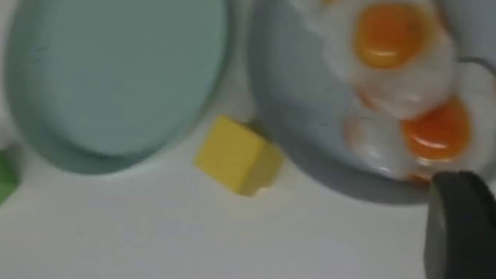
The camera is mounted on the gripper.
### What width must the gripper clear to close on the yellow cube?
about 4.6 centimetres

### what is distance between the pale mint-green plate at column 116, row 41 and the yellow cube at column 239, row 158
about 15.3 centimetres

